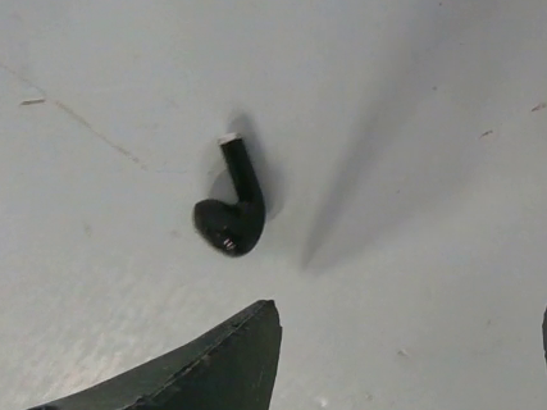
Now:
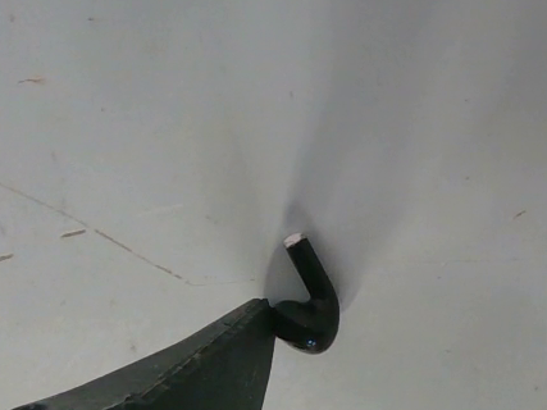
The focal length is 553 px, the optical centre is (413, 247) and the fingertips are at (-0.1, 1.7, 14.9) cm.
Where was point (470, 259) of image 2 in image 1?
[428, 177]
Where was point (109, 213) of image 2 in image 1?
[70, 84]
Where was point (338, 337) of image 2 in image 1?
[261, 244]
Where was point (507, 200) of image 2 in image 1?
[474, 117]
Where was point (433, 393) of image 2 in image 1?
[382, 314]
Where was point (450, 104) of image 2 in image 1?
[420, 7]
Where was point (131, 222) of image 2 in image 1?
[90, 97]
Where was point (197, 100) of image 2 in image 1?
out of view
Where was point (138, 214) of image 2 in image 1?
[98, 90]
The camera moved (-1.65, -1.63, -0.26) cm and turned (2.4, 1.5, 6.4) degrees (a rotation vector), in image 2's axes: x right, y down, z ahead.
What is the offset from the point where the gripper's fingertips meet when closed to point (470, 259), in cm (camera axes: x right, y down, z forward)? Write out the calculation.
Same point in image 1: (428, 177)
Lens distortion: small
Without the rotation = (428, 177) rotated by (-2.4, -1.5, -6.4) degrees = (407, 200)
Disparity in x = 407 − 470 = -63 px
Pixels from centre = 407 − 413 = -6 px
Depth = (focal length × move right − pixels from centre × move ahead) ÷ disparity = (553 × (-1.65) − (-6) × (-0.26)) ÷ (-63) = (-912.45 − 1.56) ÷ (-63) = -914.01 ÷ (-63) = 14.5 cm
Right of the camera = (x − centre x) × depth ÷ focal length = (470 − 413) × 14.5 ÷ 553 = 1.5 cm
Down from the camera = (y − centre y) × depth ÷ focal length = (259 − 247) × 14.5 ÷ 553 = 0.3 cm
Offset = (right, down, depth) − fingertips = (1.5, 0.3, 14.5) − (-0.1, 1.7, 14.9) = (1.6, -1.4, -0.4) cm
Between the fingers? maybe
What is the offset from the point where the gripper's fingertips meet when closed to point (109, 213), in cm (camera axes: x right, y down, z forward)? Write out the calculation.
Same point in image 1: (70, 84)
Lens distortion: small
Without the rotation = (70, 84) rotated by (-2.4, -1.5, -6.4) degrees = (38, 146)
Disparity in x = 38 − 109 = -71 px
Pixels from centre = 38 − 413 = -375 px
Depth = (focal length × move right − pixels from centre × move ahead) ÷ disparity = (553 × (-1.65) − (-375) × (-0.26)) ÷ (-71) = (-912.45 − 97.5) ÷ (-71) = -1009.95 ÷ (-71) = 14.2 cm
Right of the camera = (x − centre x) × depth ÷ focal length = (109 − 413) × 14.2 ÷ 553 = -7.8 cm
Down from the camera = (y − centre y) × depth ÷ focal length = (213 − 247) × 14.2 ÷ 553 = -0.9 cm
Offset = (right, down, depth) − fingertips = (-7.8, -0.9, 14.2) − (-0.1, 1.7, 14.9) = (-7.7, -2.6, -0.7) cm
Between the fingers? no
